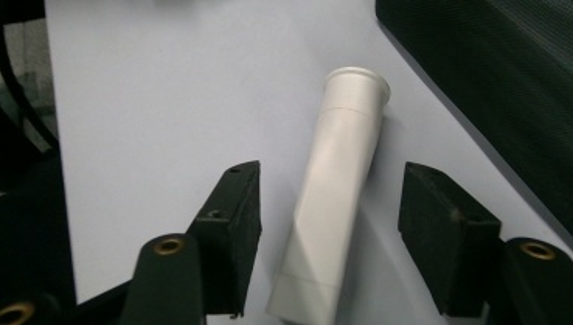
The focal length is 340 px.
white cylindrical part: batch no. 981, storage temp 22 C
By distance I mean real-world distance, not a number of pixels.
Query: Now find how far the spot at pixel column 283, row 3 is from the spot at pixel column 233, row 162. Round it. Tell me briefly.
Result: Somewhere around 4 inches.
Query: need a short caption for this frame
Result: A white tube-shaped object on a pale surface between black gripper fingers.
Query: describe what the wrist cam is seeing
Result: A white tube-like object with a rimmed round end lies on a pale flat surface, between two black gripper fingers. A dark textured item covers the upper right corner, and the left edge of the view is mostly dark.
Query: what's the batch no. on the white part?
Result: The white part's batch number is 981.
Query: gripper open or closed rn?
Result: Open, fingers apart
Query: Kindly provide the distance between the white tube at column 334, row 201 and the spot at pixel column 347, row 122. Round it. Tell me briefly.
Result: They're about 1 inch apart.
